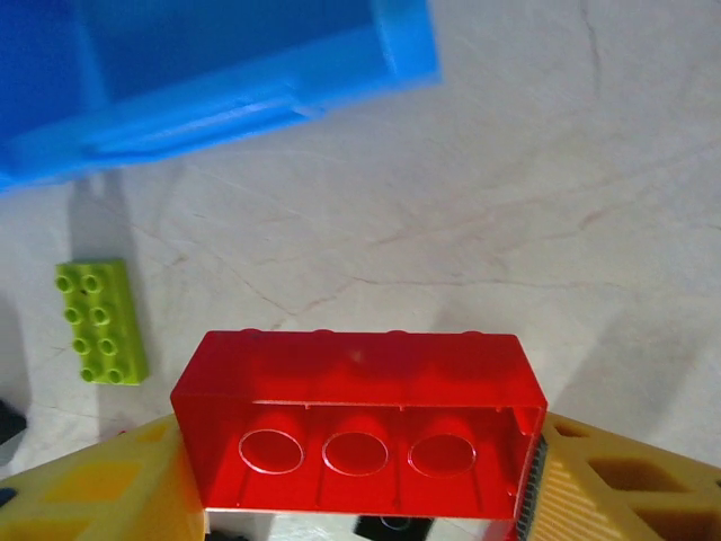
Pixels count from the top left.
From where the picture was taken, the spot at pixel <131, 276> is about 0.215 m away.
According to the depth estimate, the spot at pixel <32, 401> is 0.253 m from the camera.
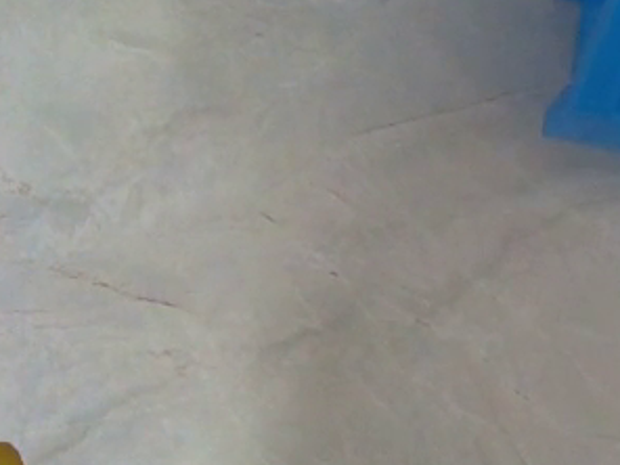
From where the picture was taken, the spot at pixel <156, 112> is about 0.277 m away.
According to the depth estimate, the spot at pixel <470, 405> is 0.260 m from the camera.
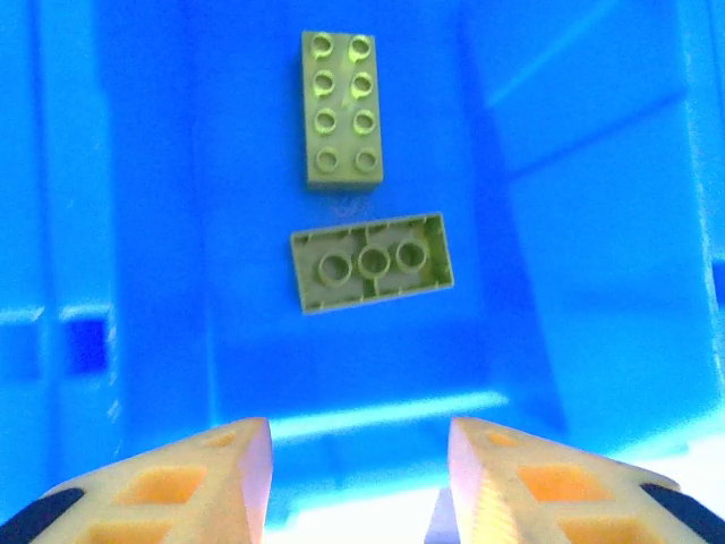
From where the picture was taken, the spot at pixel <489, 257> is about 0.204 m away.
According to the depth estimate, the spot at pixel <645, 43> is 0.120 m from the camera.
